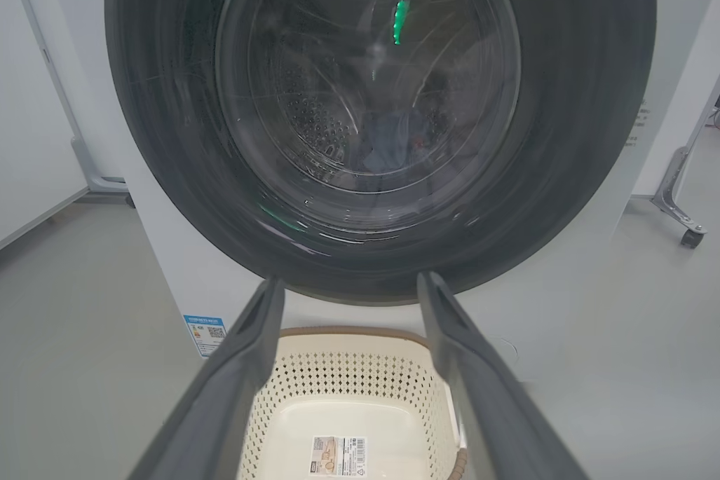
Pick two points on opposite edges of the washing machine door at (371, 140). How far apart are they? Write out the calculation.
Actual span ≈ 49.6 cm
Opposite edges: (134, 140), (624, 140)
Span in the image = 624 - 134 = 490 px
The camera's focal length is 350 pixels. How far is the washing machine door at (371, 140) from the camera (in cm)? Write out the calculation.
Distance = focal length × actual span / span in the image = 350 × 49.6 / 490 = 35.4 cm
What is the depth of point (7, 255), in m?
0.922
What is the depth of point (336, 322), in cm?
53.1
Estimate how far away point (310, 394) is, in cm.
57.4
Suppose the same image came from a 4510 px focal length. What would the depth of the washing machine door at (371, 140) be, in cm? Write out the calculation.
Distance = focal length × actual span / span in the image = 4510 × 49.6 / 490 = 456.5 cm
